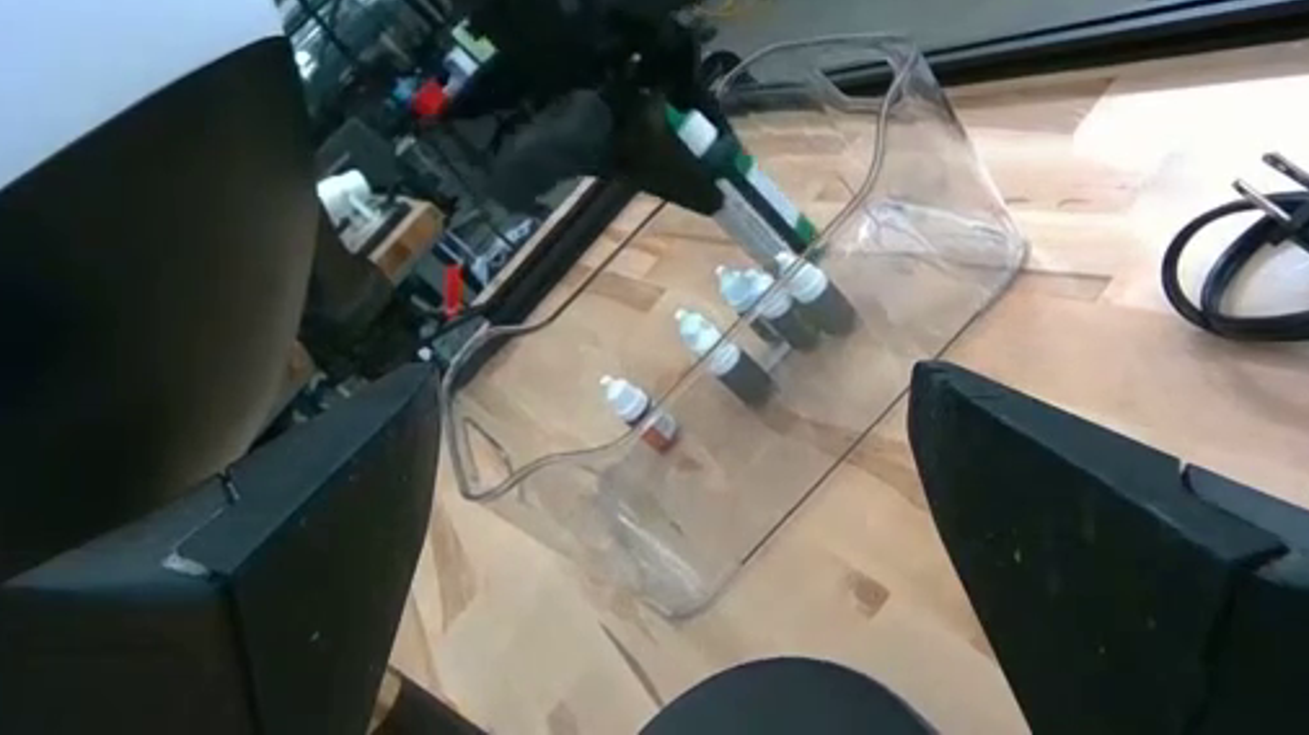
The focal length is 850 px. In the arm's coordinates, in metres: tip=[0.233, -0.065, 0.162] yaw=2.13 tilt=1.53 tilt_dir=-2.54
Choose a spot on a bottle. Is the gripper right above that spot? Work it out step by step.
Bottle: pixel (627, 399)
Where the gripper would land: below the image
Gap right in the image ~ -0.131 m
Gap up in the image ~ 0.288 m
Image right, in the arm's axes = (cos(yaw), sin(yaw)) = (cos(2.13), sin(2.13)) = (-0.531, 0.848)
Image up, in the arm's axes = (-sin(yaw), cos(yaw)) = (-0.848, -0.531)
Move = gap right * image right + gap up * image up = -0.131 * (-0.531, 0.848) + 0.288 * (-0.848, -0.531) = (-0.175, -0.264) m
Target = tip + move = (0.233, -0.065) + (-0.175, -0.264) = (0.058, -0.329) m
Length of the move = sqrt((-0.175)**2 + (-0.264)**2) = 0.317 m
Lined up (within 0.02 m)? 0.317 >= 0.02, so no
